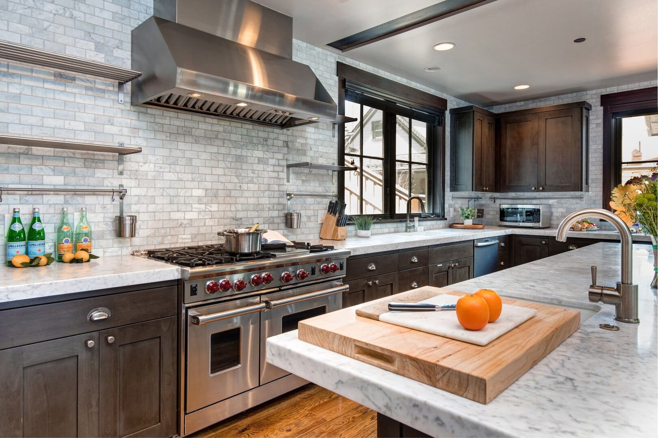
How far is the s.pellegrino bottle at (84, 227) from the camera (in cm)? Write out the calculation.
Edges: (83, 207), (83, 250)
Real span parallel to the image plane ~ 23.8 cm
Span in pixels = 250 - 207 = 43 px
Focal length ~ 420 px
Depth = focal length * real span / span in pixels = 420 * 23.8 / 43 = 232.5 cm
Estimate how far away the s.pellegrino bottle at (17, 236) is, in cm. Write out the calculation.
Edges: (16, 207), (8, 265)
Real span parallel to the image plane ~ 29.3 cm
Span in pixels = sqrt((16 - 8)**2 + (265 - 207)**2) = 59 px
Depth = focal length * real span / span in pixels = 420 * 29.3 / 59 = 208.6 cm
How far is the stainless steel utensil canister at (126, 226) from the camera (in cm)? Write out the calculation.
Edges: (126, 215), (126, 237)
Real span parallel to the image plane ~ 13.5 cm
Span in pixels = 237 - 215 = 22 px
Depth = focal length * real span / span in pixels = 420 * 13.5 / 22 = 257.7 cm
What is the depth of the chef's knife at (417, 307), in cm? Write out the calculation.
Edges: (387, 306), (456, 307)
Real span parallel to the image plane ~ 18.1 cm
Span in pixels = sqrt((456 - 387)**2 + (307 - 306)**2) = 69 px
Depth = focal length * real span / span in pixels = 420 * 18.1 / 69 = 110.2 cm
